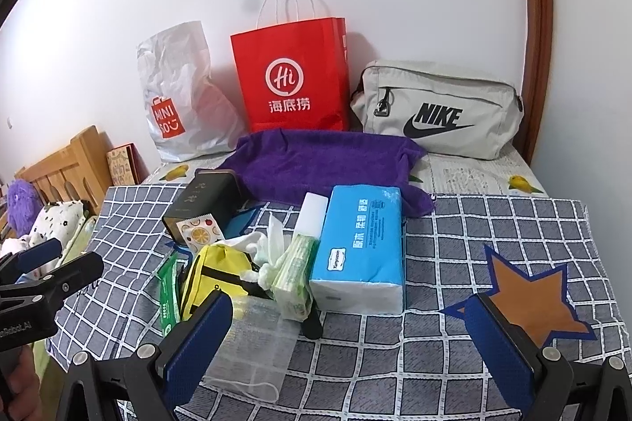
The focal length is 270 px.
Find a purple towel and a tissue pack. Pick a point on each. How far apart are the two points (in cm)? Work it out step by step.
Purple towel: at (277, 164), depth ≈ 52.1 cm
Tissue pack: at (356, 274), depth ≈ 24.8 cm
Difference across the image ≈ 21.4 cm
Depth difference = 52.1 − 24.8 = 27.3 cm
Distance = √(difference across the image² + depth difference²) = √(21.4² + 27.3²) = 34.7 cm
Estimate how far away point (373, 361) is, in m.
0.23
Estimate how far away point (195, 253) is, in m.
0.34
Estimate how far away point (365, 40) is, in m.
0.56
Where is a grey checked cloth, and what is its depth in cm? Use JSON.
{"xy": [388, 402], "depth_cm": 18.6}
